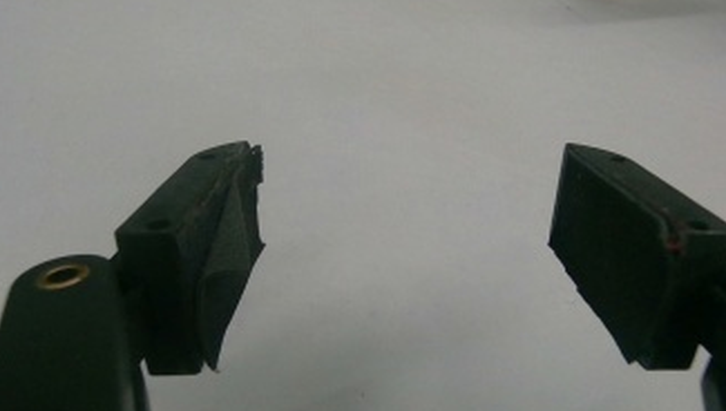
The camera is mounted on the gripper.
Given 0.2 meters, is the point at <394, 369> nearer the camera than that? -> yes
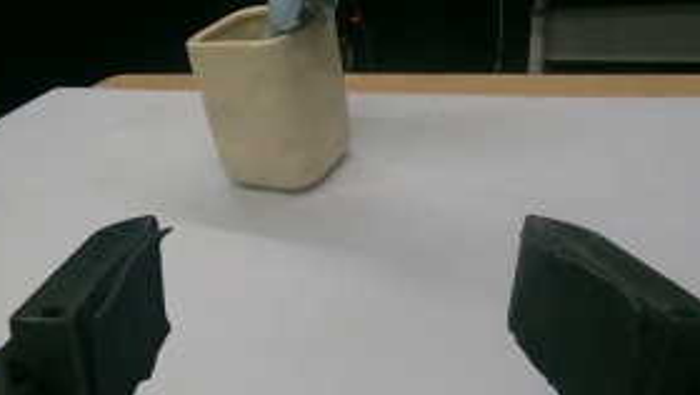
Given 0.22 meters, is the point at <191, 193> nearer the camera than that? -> no
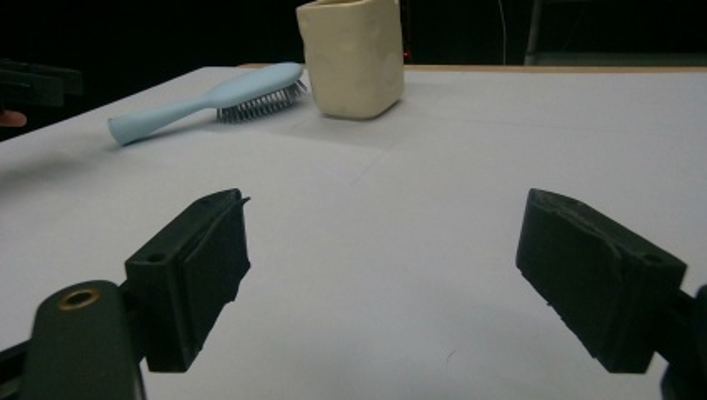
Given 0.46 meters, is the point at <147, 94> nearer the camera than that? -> no
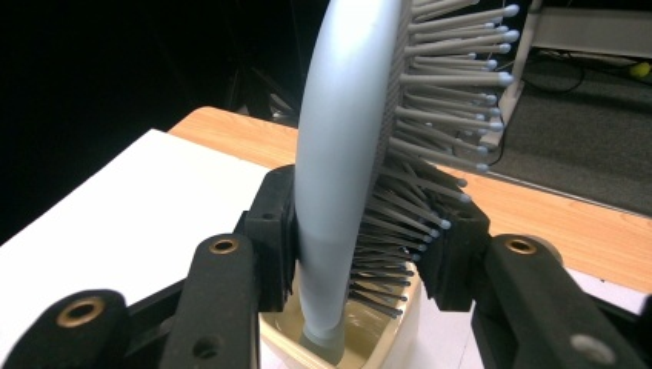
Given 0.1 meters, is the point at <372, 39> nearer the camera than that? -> yes
